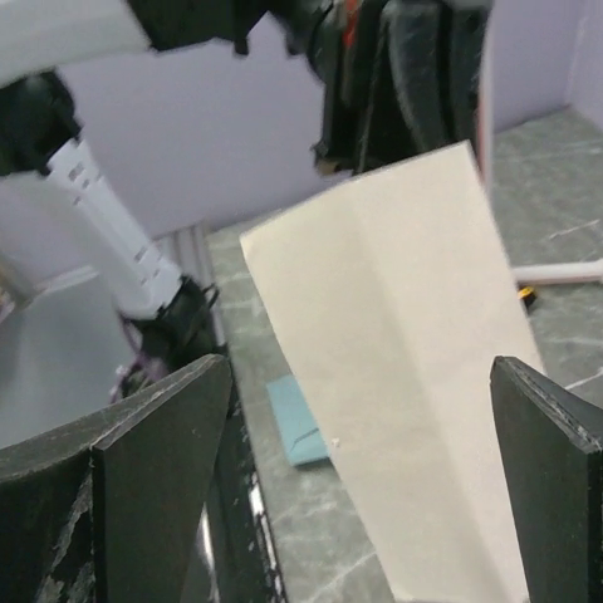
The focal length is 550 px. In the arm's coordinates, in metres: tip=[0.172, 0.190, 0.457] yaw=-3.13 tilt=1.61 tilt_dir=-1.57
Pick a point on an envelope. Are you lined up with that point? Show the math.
Envelope: at (377, 264)
Going straight down, the gripper lands at: (408, 529)
Offset right in the picture ≈ 0.001 m
Offset up in the picture ≈ 0.065 m
Picture right, in the arm's axes = (cos(yaw), sin(yaw)) = (cos(-3.13), sin(-3.13)) = (-1.000, -0.012)
Picture up, in the arm's axes = (-sin(yaw), cos(yaw)) = (0.012, -1.000)
Move = offset right · picture right + offset up · picture up = 0.001 · (-1.000, -0.012) + 0.065 · (0.012, -1.000) = (0.000, -0.065) m
Goal = tip + move = (0.172, 0.190) + (0.000, -0.065) = (0.172, 0.125) m
Distance to move = √(0.000² + (-0.065)²) = 0.065 m
Lined up (within 0.02 m)? 0.065 ≥ 0.02, so no
